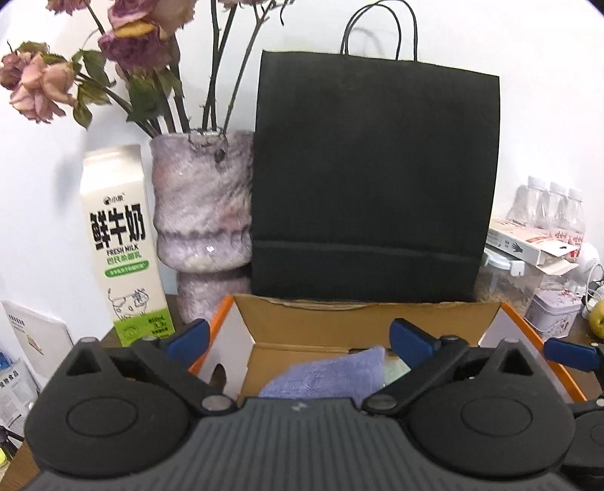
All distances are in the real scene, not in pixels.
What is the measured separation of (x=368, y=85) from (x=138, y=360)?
27.8cm

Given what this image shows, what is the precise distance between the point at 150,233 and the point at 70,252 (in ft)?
1.216

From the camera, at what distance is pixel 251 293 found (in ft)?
1.076

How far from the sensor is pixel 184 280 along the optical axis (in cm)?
31.7

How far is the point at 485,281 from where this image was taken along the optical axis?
0.935ft

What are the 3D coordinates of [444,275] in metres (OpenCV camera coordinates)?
(0.158, 0.026, 0.280)

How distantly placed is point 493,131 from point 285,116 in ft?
0.689

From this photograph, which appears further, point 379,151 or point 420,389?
point 379,151

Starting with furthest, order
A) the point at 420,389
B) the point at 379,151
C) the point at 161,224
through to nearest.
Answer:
the point at 161,224, the point at 379,151, the point at 420,389

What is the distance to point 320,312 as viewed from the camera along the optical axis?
0.965 feet

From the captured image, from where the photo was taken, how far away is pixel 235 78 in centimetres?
32.4

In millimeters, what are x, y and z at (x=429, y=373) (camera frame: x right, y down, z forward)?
(38, 36, 71)

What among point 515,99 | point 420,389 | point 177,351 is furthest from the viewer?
point 515,99

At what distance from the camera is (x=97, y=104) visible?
7.88 inches

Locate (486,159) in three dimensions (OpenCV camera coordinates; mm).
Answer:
(187, -93, 228)

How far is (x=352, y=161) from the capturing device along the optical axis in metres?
0.259

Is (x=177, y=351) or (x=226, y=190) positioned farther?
(x=226, y=190)

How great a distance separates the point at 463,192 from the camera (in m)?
0.247

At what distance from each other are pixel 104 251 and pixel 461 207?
370 millimetres

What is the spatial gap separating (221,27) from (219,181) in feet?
0.825

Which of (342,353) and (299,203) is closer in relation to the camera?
(299,203)

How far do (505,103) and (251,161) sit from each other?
15.54 inches

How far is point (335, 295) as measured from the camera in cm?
30.2
